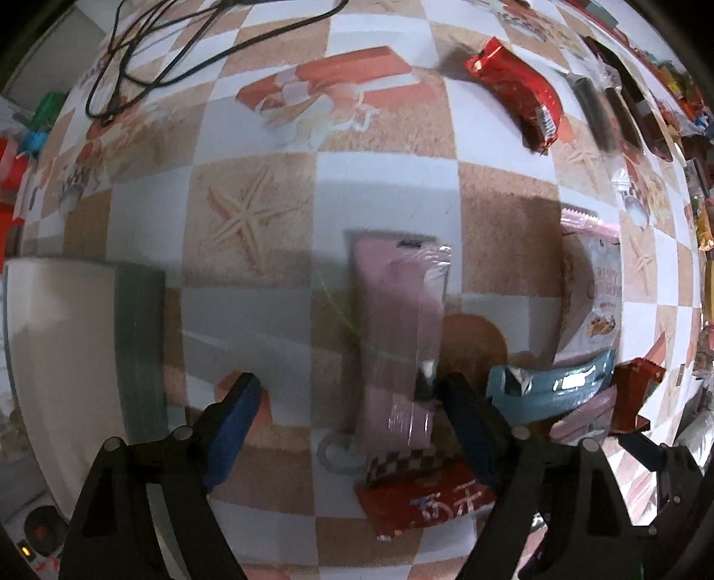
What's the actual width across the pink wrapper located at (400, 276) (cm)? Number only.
3.1
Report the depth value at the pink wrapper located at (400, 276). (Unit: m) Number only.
0.105
